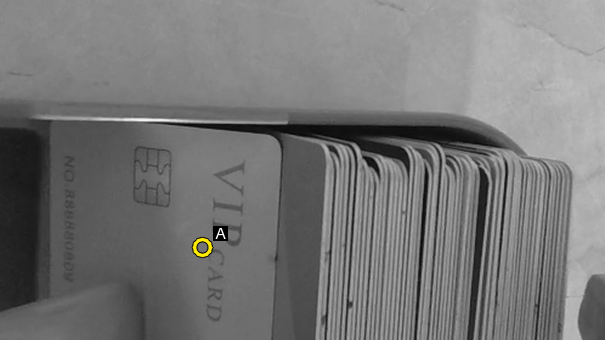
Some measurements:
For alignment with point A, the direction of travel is left.
